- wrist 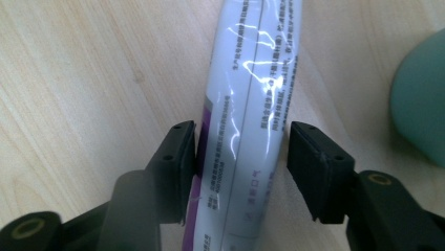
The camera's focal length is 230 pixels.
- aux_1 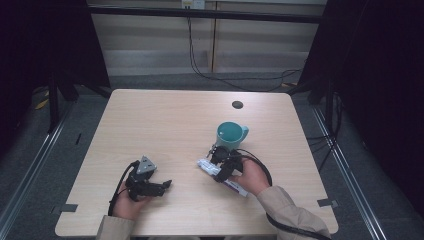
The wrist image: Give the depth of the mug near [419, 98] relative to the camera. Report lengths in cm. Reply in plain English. Approximately 9.4 cm.
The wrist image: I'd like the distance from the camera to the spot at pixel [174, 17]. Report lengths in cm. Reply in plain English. It's roughly 11.4 cm from the lens.
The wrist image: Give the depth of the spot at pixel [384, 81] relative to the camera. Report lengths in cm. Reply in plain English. 11.3 cm.
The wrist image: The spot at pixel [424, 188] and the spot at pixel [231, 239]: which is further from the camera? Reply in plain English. Farther: the spot at pixel [424, 188]
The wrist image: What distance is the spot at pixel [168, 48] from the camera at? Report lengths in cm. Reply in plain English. Looks like 11.5 cm.
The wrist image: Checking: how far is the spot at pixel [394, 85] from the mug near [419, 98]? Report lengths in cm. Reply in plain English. It comes to 1.8 cm.
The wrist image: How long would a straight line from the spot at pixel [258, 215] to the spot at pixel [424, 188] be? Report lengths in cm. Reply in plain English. Just about 9.3 cm.
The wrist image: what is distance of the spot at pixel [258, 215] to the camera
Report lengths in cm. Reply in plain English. The camera is 8.7 cm from the spot at pixel [258, 215].
